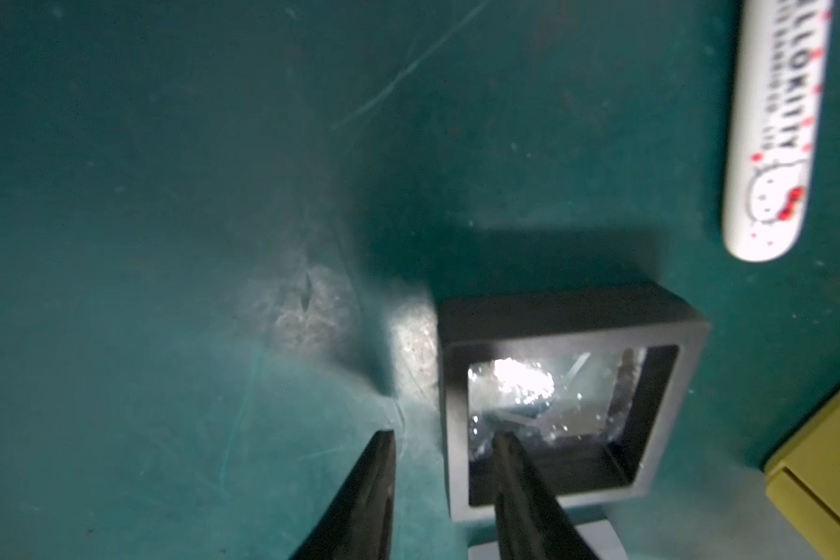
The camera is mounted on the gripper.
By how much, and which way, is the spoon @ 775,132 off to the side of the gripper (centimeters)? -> right by 7
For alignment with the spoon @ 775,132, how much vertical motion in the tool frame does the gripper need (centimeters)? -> up by 8
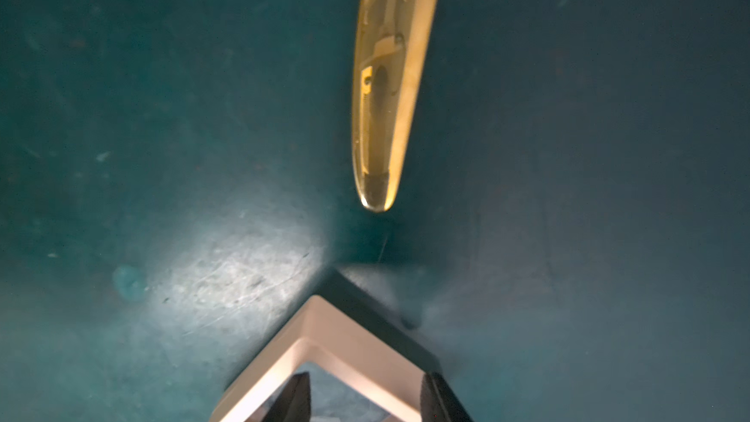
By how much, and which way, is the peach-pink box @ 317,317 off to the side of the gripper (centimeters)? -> left by 2
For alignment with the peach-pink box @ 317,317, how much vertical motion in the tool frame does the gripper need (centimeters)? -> up by 2
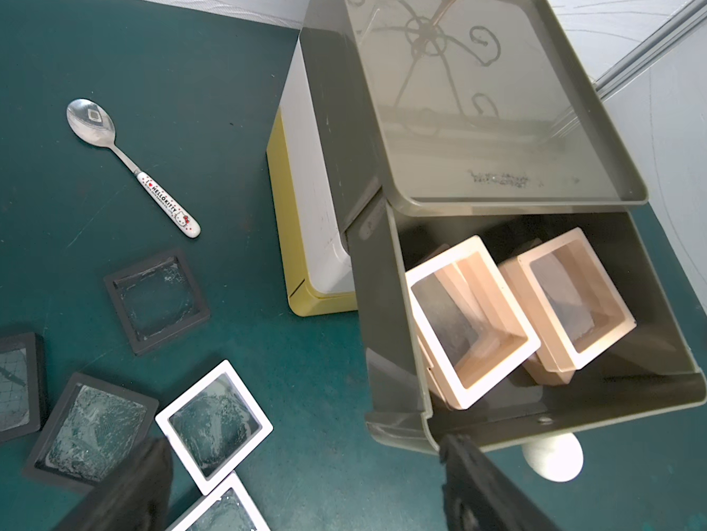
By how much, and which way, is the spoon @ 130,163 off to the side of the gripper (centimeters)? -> left by 18
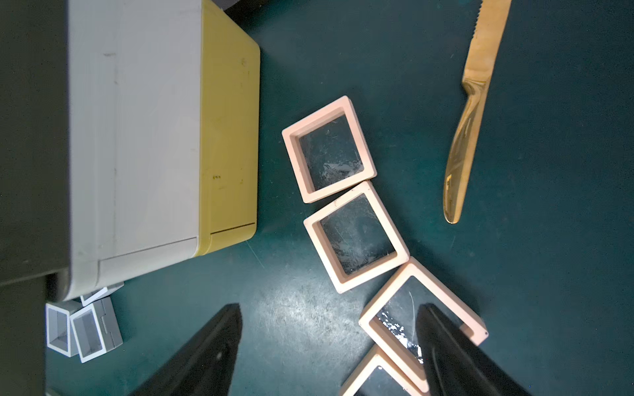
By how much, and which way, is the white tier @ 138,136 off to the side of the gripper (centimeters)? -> left by 11
